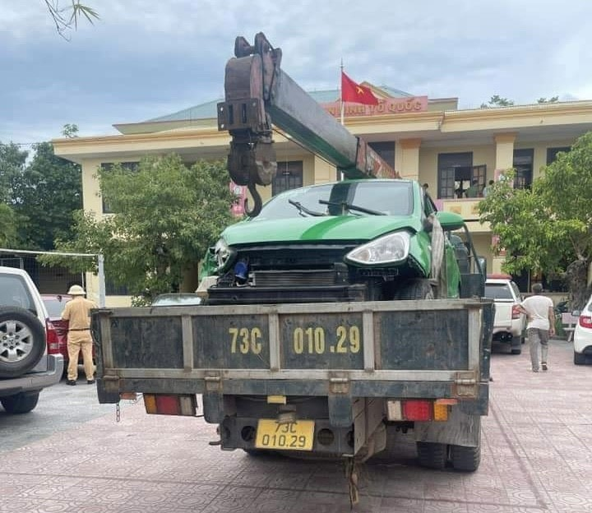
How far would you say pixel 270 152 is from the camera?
3.98 metres

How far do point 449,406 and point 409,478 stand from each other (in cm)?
171

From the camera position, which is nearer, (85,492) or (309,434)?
(309,434)

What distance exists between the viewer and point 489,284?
508 inches

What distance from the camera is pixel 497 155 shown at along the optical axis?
2047 centimetres

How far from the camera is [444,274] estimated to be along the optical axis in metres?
4.54

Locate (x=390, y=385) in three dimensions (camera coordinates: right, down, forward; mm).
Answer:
(515, 703, 3016)

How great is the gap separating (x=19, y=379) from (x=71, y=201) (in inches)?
938

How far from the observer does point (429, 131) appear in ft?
65.3

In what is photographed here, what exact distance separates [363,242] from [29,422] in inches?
207

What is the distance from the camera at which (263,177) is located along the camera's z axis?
395 cm

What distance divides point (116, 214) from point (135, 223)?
1.06 metres

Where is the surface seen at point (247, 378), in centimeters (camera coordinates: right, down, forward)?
(-29, 71, 324)

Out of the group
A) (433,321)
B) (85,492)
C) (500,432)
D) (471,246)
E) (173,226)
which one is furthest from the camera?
(173,226)

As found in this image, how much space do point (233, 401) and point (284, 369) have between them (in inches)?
20.2

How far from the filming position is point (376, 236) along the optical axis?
12.1ft

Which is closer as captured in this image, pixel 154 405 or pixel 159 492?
pixel 154 405

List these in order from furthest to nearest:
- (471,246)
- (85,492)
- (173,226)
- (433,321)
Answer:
(173,226) → (471,246) → (85,492) → (433,321)

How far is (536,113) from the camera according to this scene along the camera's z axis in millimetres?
19219

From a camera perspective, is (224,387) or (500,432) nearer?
(224,387)

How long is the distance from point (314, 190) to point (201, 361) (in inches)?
93.8

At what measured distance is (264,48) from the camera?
396 cm

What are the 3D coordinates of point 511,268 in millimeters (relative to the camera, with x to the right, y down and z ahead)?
(5953, 330, 15383)
